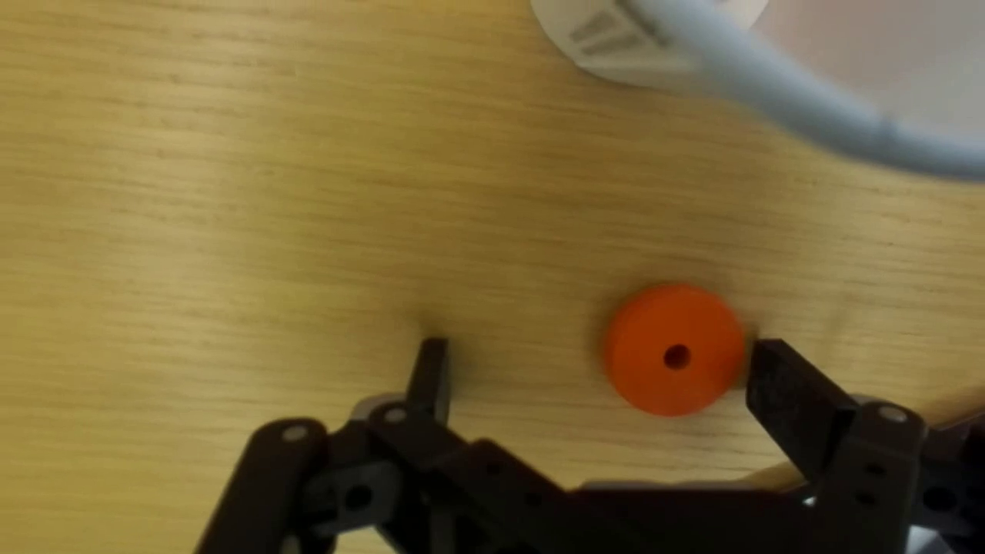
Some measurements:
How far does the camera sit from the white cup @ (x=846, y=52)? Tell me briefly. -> Roughly 13.7 cm.
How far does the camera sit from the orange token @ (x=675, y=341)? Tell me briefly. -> Roughly 14.6 cm.
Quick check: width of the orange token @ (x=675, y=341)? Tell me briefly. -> About 3.6 cm, judging by the image.
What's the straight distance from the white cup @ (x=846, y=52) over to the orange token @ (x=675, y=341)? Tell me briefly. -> 8.1 cm or so.
